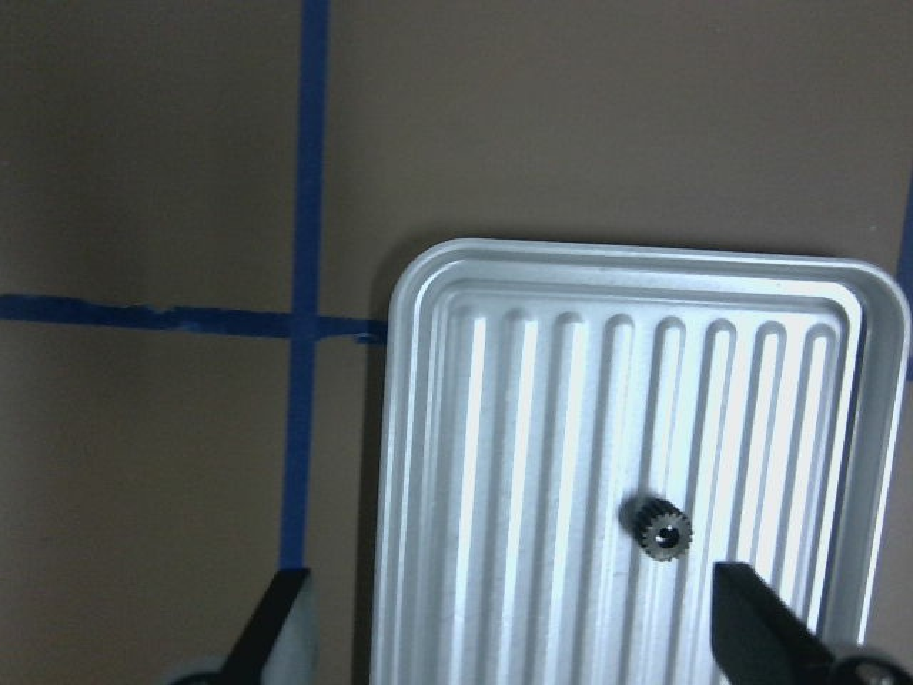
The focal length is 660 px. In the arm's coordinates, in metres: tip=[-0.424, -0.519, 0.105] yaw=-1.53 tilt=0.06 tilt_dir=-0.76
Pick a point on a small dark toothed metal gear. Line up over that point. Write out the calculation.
Small dark toothed metal gear: at (664, 531)
Where the gripper would land: (478, 468)
Gap right in the picture: about 0.073 m
Gap up in the picture: about -0.027 m
Picture right, in the arm's axes = (cos(yaw), sin(yaw)) = (cos(-1.53), sin(-1.53)) = (0.041, -0.999)
Picture up, in the arm's axes = (-sin(yaw), cos(yaw)) = (0.999, 0.041)
Move = gap right * picture right + gap up * picture up = 0.073 * (0.041, -0.999) + (-0.027) * (0.999, 0.041) = (-0.024, -0.074) m
New position = tip + move = (-0.424, -0.519) + (-0.024, -0.074) = (-0.448, -0.593) m
Length of the move = sqrt((-0.024)^2 + (-0.074)^2) = 0.078 m
Already lined up (within 0.02 m)? 0.078 >= 0.02, so no
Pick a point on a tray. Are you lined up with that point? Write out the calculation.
Tray: at (572, 381)
Where the gripper would land: (478, 468)
Gap right in the picture: about 0.038 m
Gap up in the picture: about 0.033 m
Picture right, in the arm's axes = (cos(yaw), sin(yaw)) = (cos(-1.53), sin(-1.53)) = (0.041, -0.999)
Picture up, in the arm's axes = (-sin(yaw), cos(yaw)) = (0.999, 0.041)
Move = gap right * picture right + gap up * picture up = 0.038 * (0.041, -0.999) + 0.033 * (0.999, 0.041) = (0.035, -0.037) m
New position = tip + move = (-0.424, -0.519) + (0.035, -0.037) = (-0.389, -0.556) m
Length of the move = sqrt(0.035^2 + (-0.037)^2) = 0.051 m
Lined up (within 0.02 m)? 0.051 >= 0.02, so no
